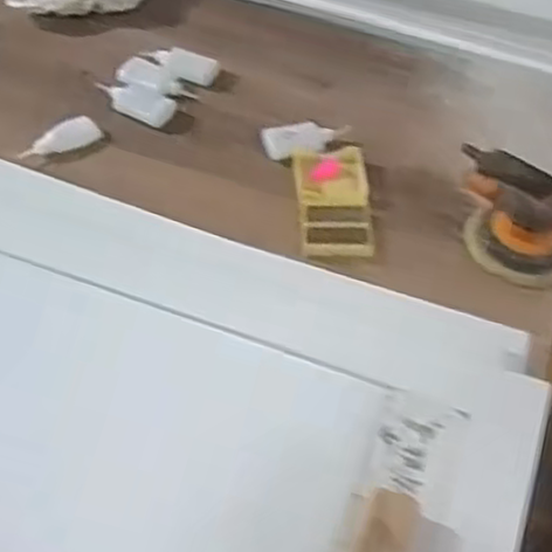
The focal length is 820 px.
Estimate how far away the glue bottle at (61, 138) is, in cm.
93.7
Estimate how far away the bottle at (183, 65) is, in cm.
104.1
